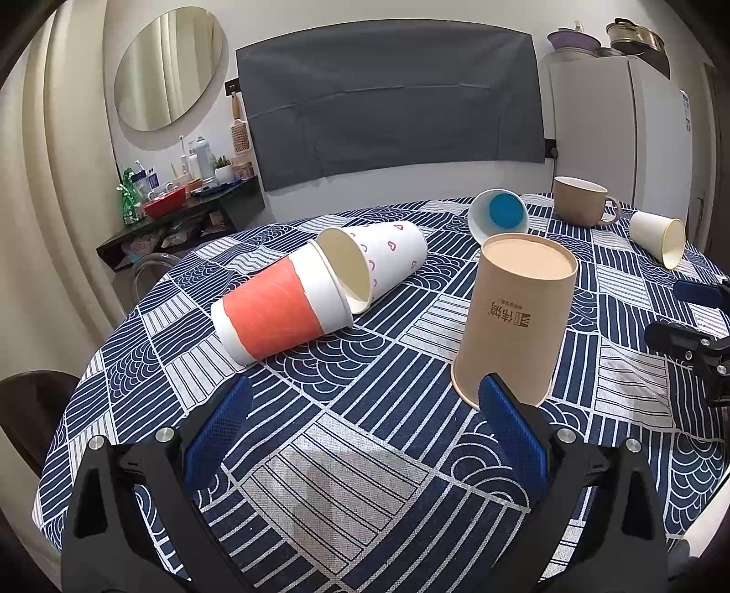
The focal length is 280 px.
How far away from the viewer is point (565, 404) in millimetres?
131

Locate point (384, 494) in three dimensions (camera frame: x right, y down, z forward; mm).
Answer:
(10, 96, 113)

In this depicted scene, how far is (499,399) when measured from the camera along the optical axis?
0.297ft

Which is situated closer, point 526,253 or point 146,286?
point 526,253

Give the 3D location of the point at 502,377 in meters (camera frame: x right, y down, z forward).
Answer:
(0.071, 0.041, 0.128)

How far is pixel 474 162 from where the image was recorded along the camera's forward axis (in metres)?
0.93

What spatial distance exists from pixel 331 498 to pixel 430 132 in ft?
3.49

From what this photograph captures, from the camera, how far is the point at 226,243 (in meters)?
0.48

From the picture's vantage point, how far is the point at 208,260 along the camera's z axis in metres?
0.42

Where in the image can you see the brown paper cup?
(515,315)

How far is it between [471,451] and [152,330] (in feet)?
1.13

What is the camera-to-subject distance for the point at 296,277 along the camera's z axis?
0.594 ft

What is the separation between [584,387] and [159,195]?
126.0 cm

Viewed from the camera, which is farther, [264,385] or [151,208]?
[151,208]

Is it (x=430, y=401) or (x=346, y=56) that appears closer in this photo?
(x=430, y=401)

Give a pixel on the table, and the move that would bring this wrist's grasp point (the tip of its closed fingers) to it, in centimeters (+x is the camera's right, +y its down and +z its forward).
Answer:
[373, 379], offset (0.7, 1.9, 4.8)

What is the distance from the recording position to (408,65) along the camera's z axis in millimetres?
734

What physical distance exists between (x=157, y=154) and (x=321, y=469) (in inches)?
49.38

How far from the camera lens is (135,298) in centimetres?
75.2
